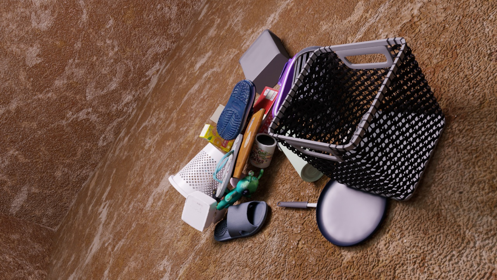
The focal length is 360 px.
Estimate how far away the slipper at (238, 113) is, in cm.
130.8
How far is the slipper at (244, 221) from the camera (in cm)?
114.4
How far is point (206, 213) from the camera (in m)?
1.169
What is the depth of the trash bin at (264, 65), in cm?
145.6
